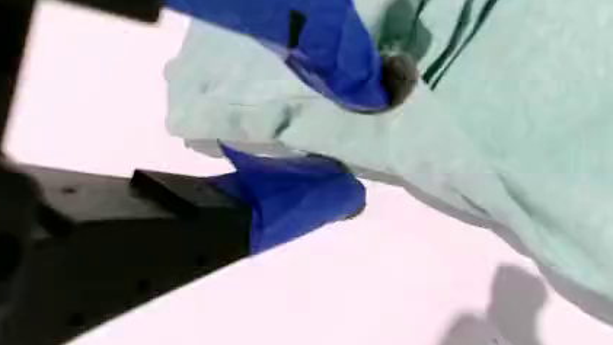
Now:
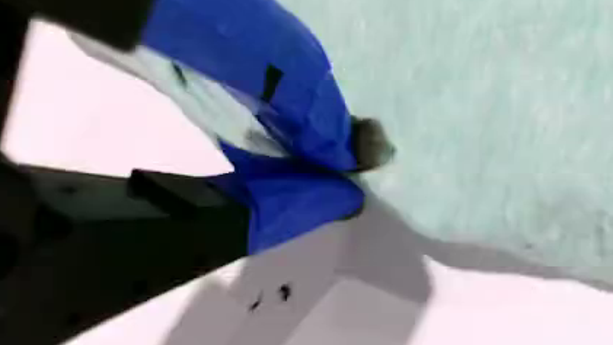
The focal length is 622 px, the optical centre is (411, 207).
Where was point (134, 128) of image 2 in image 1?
[462, 252]
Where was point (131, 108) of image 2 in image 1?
[453, 232]
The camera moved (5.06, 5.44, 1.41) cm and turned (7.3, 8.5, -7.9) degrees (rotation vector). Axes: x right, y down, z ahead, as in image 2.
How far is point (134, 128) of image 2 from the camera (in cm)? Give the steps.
In image 1: (462, 252)
Lens distortion: too large to triangulate
Depth by eye ≈ 14.9 cm
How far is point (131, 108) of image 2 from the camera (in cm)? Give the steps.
In image 1: (453, 232)
Lens distortion: too large to triangulate
Depth by eye ≈ 15.1 cm
